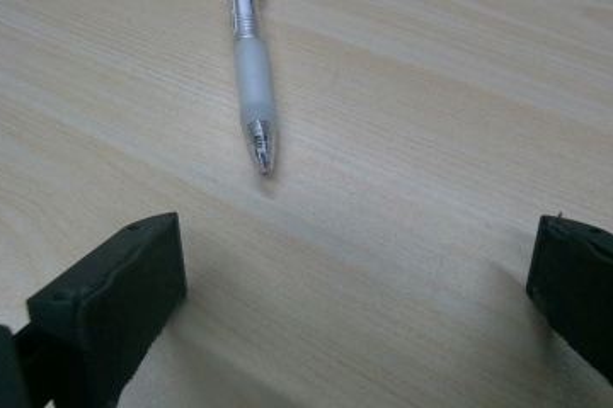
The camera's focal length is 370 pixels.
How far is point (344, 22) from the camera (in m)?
0.15
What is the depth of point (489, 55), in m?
0.14
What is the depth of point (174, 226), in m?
0.08
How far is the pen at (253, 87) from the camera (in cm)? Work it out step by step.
Actual size ≈ 1.1 cm
Edges: (239, 89), (271, 86)
Size in pixels = √((271 − 239)² + (89 − 86)²) = 32 px
Depth = focal length × actual size ÷ size in pixels = 370 × 1.1 ÷ 32 = 12.7 cm
